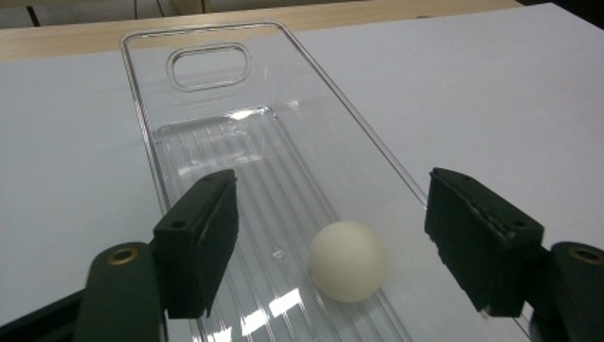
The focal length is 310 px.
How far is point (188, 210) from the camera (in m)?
0.077
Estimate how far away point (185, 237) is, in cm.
6.8
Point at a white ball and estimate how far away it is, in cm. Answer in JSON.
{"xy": [348, 260], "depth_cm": 14.9}
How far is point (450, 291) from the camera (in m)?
0.185
